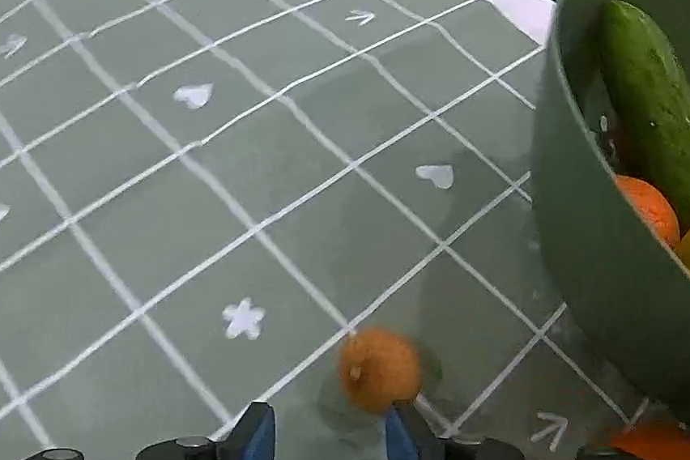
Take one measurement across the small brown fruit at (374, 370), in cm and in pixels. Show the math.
Real size: about 2.5 cm
Opposite edges: (340, 384), (419, 354)
Size in the image = sqrt((419 - 340)^2 + (384 - 354)^2) = 85 px
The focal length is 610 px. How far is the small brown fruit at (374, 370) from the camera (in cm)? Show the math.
Depth = focal length * real size / size in the image = 610 * 2.5 / 85 = 17.9 cm
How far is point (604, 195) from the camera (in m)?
0.143
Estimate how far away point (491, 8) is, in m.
0.307
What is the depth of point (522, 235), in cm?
22.6
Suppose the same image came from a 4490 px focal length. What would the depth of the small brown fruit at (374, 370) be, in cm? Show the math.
Depth = focal length * real size / size in the image = 4490 * 2.5 / 85 = 132.1 cm
